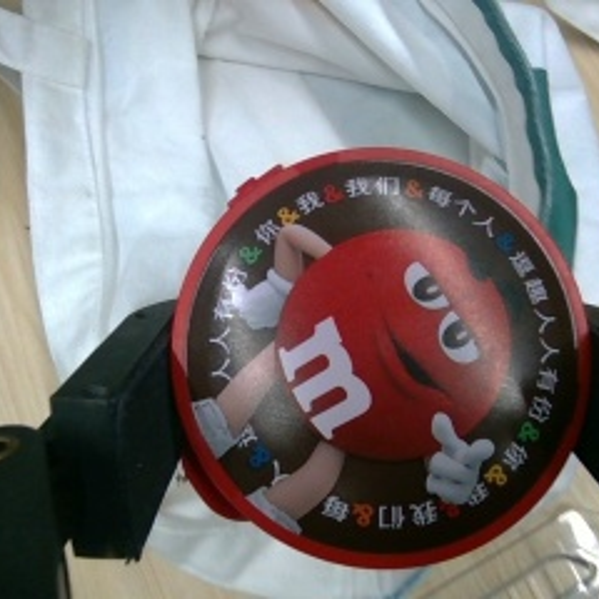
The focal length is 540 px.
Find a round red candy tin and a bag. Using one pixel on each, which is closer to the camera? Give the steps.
Round red candy tin: at (378, 335), depth: about 7.9 cm
Bag: at (183, 93), depth: about 27.6 cm
Depths: 7.9 < 27.6
Closer: round red candy tin
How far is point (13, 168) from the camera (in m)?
0.278
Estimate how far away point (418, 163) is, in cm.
8.1
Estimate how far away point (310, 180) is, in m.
0.080
